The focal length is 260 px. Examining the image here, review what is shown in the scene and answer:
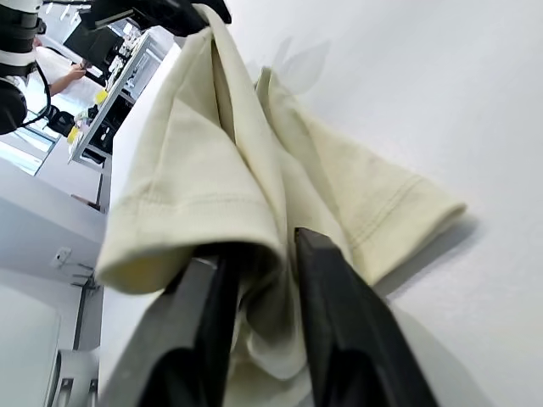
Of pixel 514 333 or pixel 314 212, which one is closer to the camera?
pixel 514 333

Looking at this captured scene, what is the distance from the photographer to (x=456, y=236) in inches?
3.82

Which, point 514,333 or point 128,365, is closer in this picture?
point 128,365

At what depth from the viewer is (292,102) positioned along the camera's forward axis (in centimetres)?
18.5

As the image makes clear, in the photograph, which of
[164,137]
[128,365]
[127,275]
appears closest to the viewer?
[128,365]

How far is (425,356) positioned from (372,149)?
95mm

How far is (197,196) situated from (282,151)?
81 millimetres

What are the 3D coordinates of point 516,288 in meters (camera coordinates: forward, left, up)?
(0.082, -0.079, -0.023)

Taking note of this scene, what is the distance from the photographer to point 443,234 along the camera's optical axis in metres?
0.100

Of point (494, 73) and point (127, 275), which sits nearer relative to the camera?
point (127, 275)

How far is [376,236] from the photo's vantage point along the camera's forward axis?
0.351 feet

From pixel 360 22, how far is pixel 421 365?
0.224 meters

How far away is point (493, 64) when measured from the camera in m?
0.113

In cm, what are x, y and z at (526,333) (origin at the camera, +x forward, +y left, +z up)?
(7.7, -7.8, -3.6)

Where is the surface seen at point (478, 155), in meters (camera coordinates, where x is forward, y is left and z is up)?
(0.103, -0.083, 0.024)

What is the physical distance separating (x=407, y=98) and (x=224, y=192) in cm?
11.5

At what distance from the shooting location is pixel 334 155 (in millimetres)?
142

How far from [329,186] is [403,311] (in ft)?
0.215

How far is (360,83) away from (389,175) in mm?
85

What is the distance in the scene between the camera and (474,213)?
3.81 inches

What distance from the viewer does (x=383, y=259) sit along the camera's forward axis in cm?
10.2

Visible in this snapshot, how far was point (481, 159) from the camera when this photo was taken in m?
0.102

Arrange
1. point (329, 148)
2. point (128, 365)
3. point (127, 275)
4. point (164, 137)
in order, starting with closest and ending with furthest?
point (128, 365) < point (127, 275) < point (164, 137) < point (329, 148)
